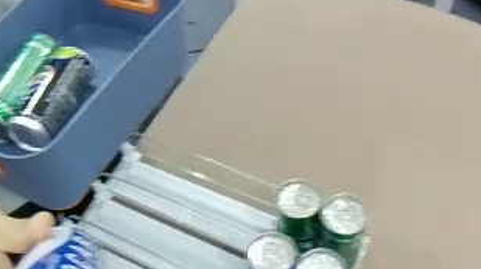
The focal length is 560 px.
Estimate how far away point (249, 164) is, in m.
0.818
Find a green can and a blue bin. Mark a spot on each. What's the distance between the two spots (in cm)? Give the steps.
Green can: at (298, 199), depth: about 61.7 cm
Blue bin: at (69, 14), depth: about 66.0 cm
Offset in the image plane: about 36.2 cm
Depth offset = 66.0 - 61.7 = 4.3 cm
Distance = sqrt(offset in the image plane^2 + depth offset^2) = sqrt(36.2^2 + 4.3^2) = 36.5 cm
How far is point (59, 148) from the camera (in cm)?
49.3
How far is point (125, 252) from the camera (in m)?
0.757
